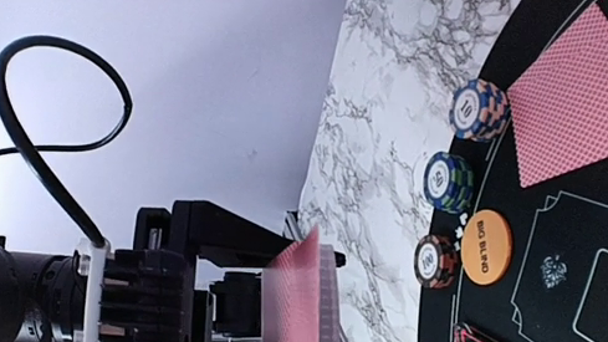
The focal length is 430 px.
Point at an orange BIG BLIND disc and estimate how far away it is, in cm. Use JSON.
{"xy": [486, 245], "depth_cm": 26.3}
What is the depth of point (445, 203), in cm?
28.7
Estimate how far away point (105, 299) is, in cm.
10.9
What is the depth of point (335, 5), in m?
0.594
